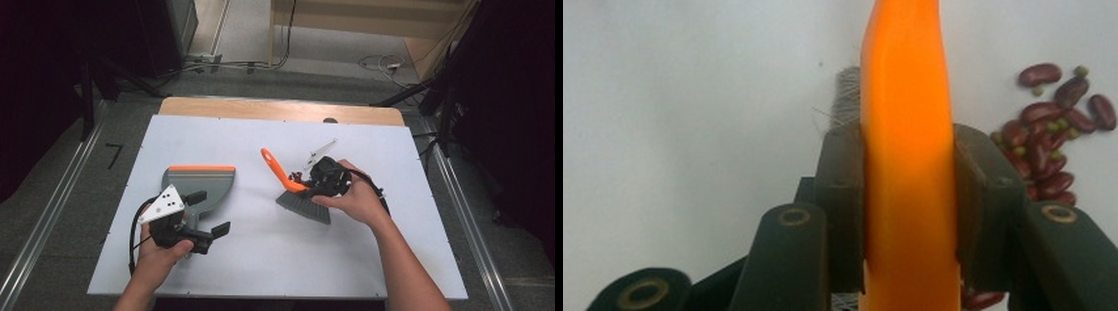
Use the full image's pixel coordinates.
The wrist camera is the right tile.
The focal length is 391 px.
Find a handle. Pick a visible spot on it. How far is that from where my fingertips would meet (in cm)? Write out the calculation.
Where the fingertips would meet: pixel (904, 183), depth: about 11.2 cm
Handle: pixel (910, 81), depth: about 8.0 cm
Forward = object depth - fingertip depth = 8.0 - 11.2 = -3.2 cm
Right of the fingertips: about -0.1 cm
Down from the fingertips: about -2.3 cm
Straight-line distance = sqrt(forward^2 + right^2 + down^2) = sqrt((-3.2)^2 + (-0.1)^2 + (-2.3)^2) = 3.9 cm
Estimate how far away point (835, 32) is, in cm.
17.2
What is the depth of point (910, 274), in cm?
8.6
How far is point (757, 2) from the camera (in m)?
0.178
